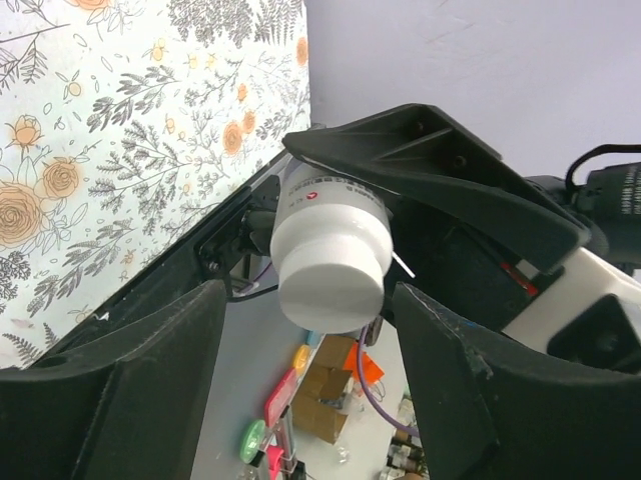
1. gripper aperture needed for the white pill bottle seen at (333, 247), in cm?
4.8 cm or so.
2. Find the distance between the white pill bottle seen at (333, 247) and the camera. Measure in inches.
Its depth is about 5.5 in.
